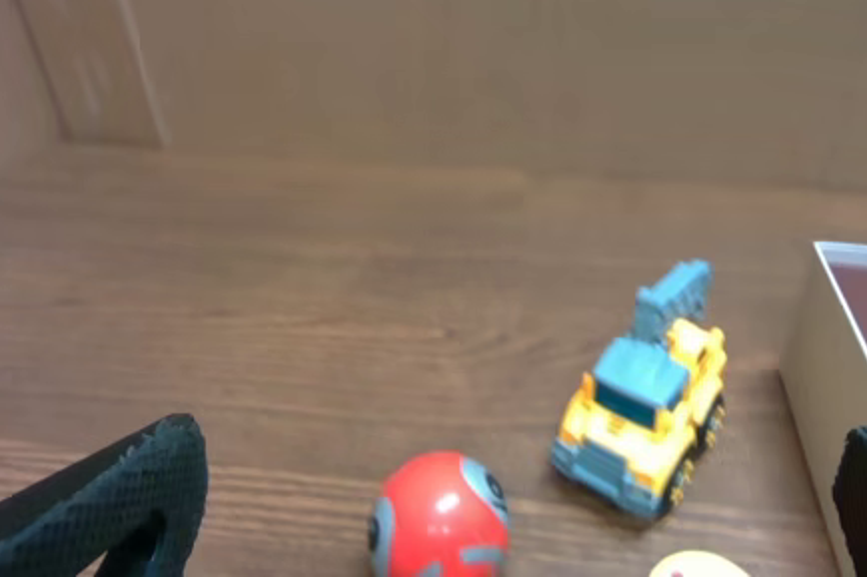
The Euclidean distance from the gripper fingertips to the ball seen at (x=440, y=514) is 17.5 cm.
